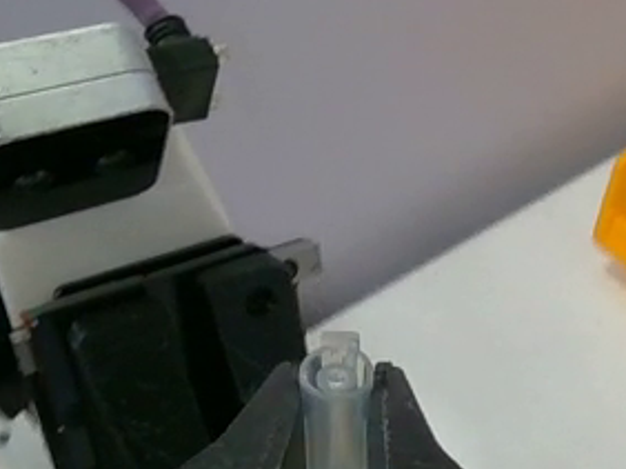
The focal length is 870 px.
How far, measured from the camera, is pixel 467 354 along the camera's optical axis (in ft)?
2.063

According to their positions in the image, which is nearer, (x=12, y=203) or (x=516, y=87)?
(x=12, y=203)

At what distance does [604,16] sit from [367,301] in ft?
1.054

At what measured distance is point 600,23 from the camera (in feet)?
2.460

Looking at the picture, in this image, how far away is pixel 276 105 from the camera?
0.712 meters

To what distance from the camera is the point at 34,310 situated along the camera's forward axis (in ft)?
0.664

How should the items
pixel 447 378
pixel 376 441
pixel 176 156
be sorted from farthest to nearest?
pixel 447 378 > pixel 176 156 > pixel 376 441

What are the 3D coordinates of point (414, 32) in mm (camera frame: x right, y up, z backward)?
(83, 164, -714)

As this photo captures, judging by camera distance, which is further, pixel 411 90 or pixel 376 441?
pixel 411 90

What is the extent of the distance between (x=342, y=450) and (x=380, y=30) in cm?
60.7

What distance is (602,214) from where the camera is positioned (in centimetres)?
61.1

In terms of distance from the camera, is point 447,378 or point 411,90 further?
point 411,90

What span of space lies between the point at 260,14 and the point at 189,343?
512mm

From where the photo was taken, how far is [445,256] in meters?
0.743

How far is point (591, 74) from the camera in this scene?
2.518 ft

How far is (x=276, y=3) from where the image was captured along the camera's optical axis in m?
0.679

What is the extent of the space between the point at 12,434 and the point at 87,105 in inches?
12.83

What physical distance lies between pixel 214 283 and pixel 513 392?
0.415 m

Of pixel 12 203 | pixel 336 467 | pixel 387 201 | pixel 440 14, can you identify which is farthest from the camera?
pixel 387 201

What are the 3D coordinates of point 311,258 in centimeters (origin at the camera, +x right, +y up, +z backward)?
(0.0, -0.7, -23.2)

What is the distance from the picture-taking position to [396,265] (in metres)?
0.797

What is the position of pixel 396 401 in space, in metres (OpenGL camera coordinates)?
(0.012, -0.024, -0.123)

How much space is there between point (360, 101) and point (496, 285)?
189mm
